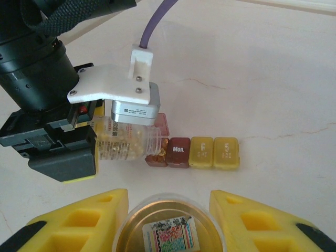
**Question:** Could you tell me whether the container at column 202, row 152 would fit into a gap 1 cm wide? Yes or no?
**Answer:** no

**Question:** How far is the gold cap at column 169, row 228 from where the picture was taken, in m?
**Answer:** The gold cap at column 169, row 228 sits about 0.074 m away.

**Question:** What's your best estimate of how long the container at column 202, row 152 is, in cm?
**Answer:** Roughly 4.0 cm.

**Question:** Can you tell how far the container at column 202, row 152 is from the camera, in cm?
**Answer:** I'd say 25.2 cm.

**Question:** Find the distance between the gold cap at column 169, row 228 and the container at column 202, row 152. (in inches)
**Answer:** They're about 7.2 in apart.

